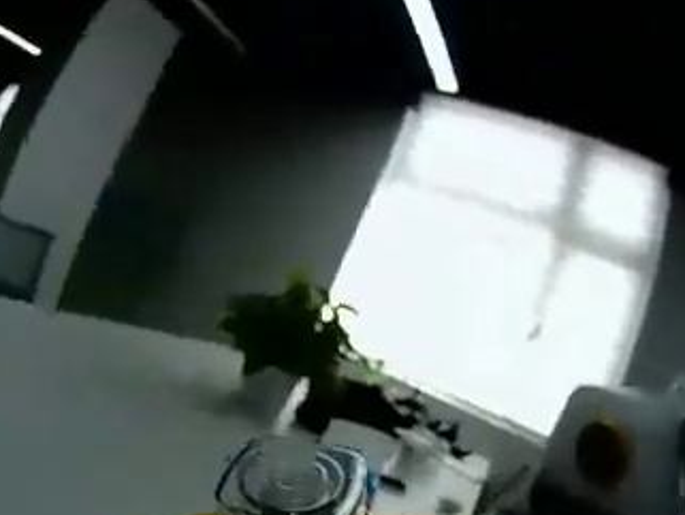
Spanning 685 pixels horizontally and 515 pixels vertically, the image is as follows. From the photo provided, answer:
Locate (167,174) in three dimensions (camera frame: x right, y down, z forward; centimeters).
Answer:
(-121.8, -61.9, 301.4)

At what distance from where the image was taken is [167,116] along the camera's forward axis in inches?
123.04

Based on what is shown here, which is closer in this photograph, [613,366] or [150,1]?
[613,366]

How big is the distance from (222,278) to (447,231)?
1394mm

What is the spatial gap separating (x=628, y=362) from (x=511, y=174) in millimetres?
1283

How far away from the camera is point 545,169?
255.4 cm

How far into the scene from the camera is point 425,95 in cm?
286.8

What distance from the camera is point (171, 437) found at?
67.6 centimetres

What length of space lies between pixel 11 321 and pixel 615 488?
3.543 feet

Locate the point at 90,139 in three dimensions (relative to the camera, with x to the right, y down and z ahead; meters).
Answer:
(-1.529, -0.787, 2.449)

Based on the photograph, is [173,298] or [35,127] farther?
[173,298]

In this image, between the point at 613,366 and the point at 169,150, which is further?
the point at 169,150

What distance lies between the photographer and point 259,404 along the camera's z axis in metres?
1.07

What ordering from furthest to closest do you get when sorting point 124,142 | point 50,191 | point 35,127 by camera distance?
point 124,142
point 50,191
point 35,127

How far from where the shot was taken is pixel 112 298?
2874 mm

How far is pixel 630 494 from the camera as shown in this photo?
127 millimetres

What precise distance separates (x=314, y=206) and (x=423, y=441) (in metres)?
1.82

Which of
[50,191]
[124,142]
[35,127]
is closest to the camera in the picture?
[35,127]

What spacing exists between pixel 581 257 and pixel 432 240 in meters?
0.90

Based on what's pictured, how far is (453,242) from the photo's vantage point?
2.57 metres

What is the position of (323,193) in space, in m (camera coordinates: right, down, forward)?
(-0.112, -0.395, 2.780)

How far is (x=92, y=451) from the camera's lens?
19.41 inches

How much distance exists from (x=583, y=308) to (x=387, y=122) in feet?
5.37
